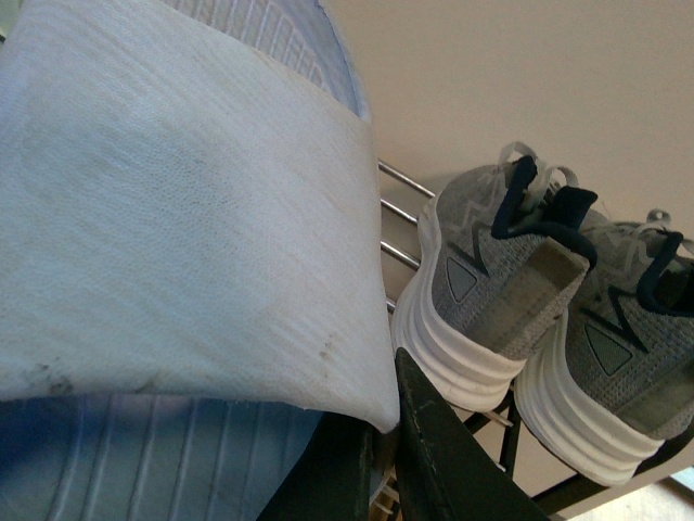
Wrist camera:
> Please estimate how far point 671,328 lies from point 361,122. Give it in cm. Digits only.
17.1
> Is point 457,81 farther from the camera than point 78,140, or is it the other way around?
point 457,81
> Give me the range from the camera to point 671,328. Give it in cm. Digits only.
18.7
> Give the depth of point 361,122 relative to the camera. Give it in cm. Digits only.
10.8
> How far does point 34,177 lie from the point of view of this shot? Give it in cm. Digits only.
6.0
